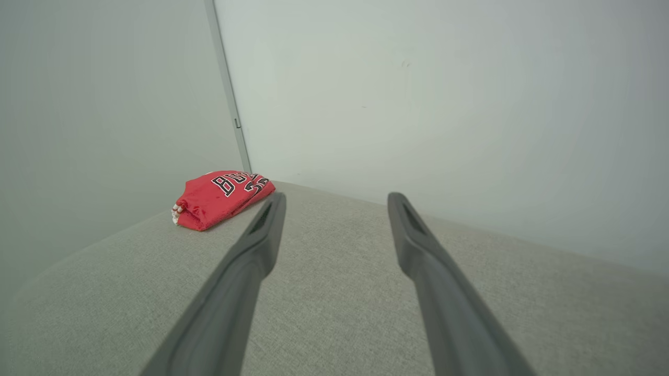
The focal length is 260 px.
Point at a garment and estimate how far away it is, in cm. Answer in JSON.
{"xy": [219, 198], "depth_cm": 48.6}
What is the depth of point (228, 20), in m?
0.813
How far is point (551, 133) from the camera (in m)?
0.438
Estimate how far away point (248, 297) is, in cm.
7.1
